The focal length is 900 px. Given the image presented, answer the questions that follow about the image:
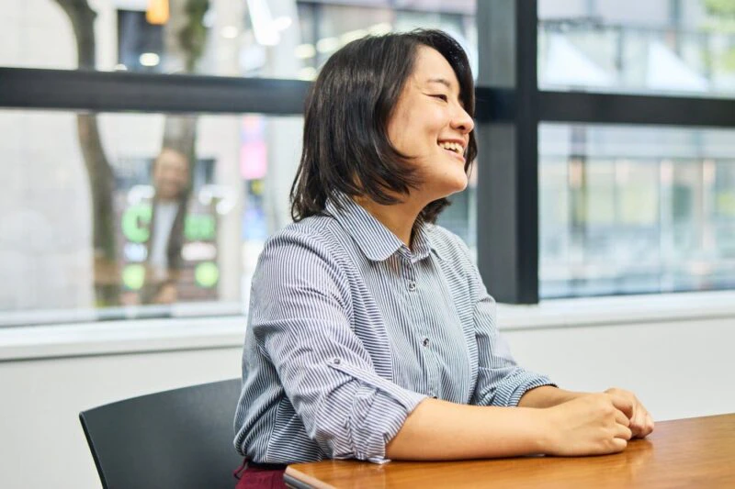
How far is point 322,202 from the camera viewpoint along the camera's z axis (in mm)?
1532

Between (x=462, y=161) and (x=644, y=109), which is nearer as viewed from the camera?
(x=462, y=161)

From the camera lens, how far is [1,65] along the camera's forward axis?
235cm

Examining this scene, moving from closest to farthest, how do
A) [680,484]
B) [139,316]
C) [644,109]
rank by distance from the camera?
[680,484] < [139,316] < [644,109]

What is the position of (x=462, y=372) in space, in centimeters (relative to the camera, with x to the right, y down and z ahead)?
(16, 22, 152)

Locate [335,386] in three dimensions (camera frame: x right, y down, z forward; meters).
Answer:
(-0.04, 0.19, 1.20)

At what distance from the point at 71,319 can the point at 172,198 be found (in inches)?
18.5

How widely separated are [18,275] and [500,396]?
1599 millimetres

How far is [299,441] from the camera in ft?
4.34

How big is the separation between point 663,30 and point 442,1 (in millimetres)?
926

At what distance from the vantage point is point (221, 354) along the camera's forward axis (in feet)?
7.94

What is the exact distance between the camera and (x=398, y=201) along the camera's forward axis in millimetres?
1514

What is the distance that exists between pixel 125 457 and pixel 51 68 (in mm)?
1439

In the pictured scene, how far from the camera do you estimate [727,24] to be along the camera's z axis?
3537 mm

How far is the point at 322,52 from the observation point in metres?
2.93

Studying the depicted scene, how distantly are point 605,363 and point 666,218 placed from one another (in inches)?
33.9

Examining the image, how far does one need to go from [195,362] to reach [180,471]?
3.20 feet

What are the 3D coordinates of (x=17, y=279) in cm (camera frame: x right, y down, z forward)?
(-100, 10, 258)

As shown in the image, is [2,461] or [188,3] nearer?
[2,461]

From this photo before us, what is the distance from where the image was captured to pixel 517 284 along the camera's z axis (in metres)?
2.92

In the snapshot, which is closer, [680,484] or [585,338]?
[680,484]

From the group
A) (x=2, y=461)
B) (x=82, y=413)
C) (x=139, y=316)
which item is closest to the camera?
(x=82, y=413)

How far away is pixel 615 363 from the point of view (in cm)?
290
